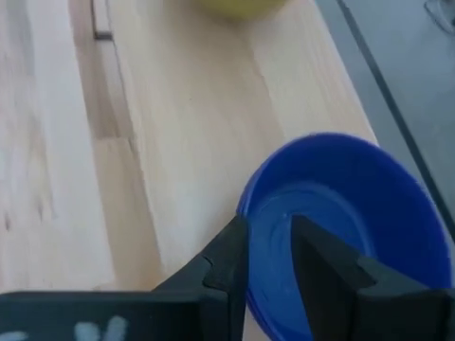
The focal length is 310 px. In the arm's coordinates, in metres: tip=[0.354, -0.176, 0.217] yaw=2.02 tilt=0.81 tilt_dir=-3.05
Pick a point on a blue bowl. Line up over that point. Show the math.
Blue bowl: pixel (362, 218)
Where the gripper would land: (170, 271)
Error right in the image ≈ 0.076 m
Error up in the image ≈ 0.018 m
Image right, in the arm's axes = (cos(yaw), sin(yaw)) = (cos(2.02), sin(2.02)) = (-0.434, 0.901)
Image up, in the arm's axes = (-sin(yaw), cos(yaw)) = (-0.901, -0.434)
Move = error right × image right + error up × image up = 0.076 × (-0.434, 0.901) + 0.018 × (-0.901, -0.434) = (-0.049, 0.061) m
New position = tip + move = (0.354, -0.176) + (-0.049, 0.061) = (0.305, -0.115) m
Distance to move = √((-0.049)² + 0.061²) = 0.078 m
Lined up before the move (within 0.02 m)? 0.078 ≥ 0.02, so no
